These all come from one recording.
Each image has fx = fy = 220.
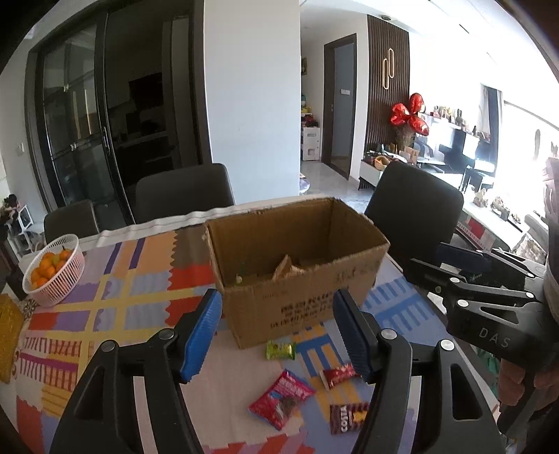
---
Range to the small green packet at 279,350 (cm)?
28.6 centimetres.
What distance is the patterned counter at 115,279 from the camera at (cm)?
40.5 centimetres.
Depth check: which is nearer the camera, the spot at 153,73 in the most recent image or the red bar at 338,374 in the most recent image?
The red bar at 338,374 in the most recent image.
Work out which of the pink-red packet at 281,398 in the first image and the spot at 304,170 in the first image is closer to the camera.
The pink-red packet at 281,398 in the first image.
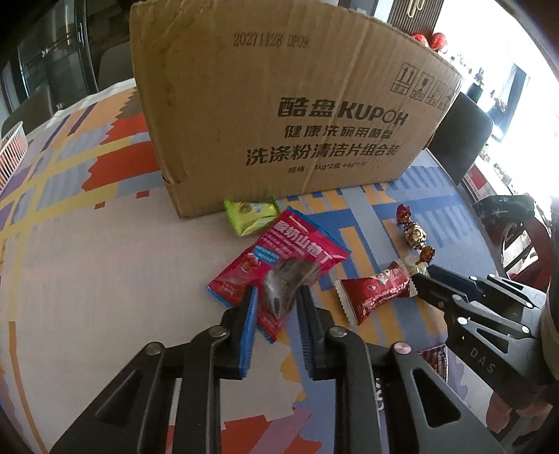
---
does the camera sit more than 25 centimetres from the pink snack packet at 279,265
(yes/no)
No.
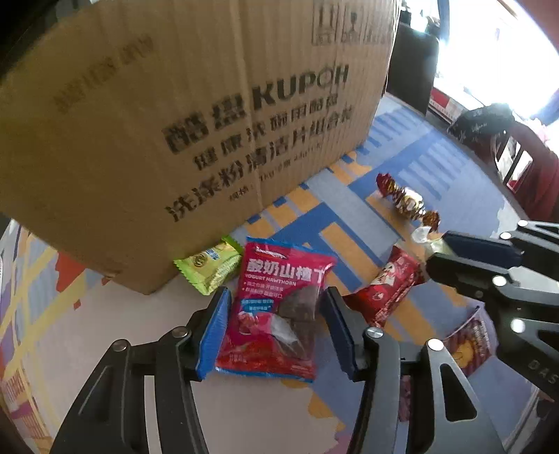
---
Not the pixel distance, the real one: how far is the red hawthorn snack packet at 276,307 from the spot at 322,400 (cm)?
6.5 centimetres.
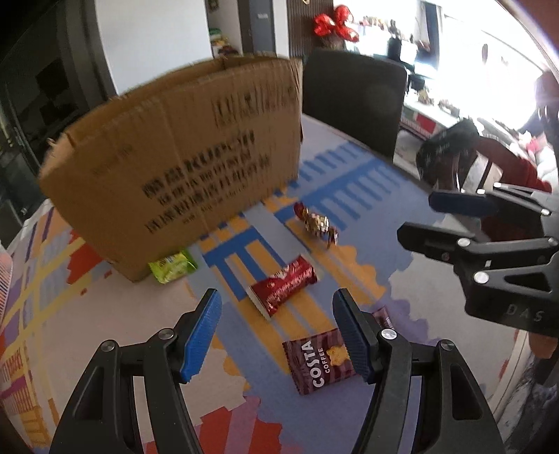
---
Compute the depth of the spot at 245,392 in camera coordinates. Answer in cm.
13.3 centimetres.
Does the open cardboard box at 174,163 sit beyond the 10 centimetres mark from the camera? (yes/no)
Yes.
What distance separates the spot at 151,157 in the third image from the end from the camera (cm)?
18.8 centimetres.
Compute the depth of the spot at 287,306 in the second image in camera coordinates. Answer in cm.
11.7 centimetres.
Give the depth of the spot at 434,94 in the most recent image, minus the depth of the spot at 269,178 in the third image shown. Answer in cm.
121.3 centimetres.
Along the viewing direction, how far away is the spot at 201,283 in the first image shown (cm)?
41.1 centimetres.
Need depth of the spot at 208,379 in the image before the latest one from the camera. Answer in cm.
10.5 centimetres.
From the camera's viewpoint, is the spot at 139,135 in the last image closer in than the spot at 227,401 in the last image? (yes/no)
Yes.
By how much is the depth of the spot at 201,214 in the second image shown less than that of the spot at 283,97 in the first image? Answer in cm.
99.2 centimetres.
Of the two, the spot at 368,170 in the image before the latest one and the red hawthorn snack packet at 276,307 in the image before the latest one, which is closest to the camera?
The red hawthorn snack packet at 276,307 in the image before the latest one.
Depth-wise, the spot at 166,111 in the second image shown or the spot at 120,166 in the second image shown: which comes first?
The spot at 166,111 in the second image shown.
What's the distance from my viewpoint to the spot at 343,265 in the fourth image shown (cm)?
19.3 centimetres.
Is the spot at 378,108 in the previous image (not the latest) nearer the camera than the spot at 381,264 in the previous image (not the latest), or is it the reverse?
The spot at 381,264 in the previous image (not the latest).
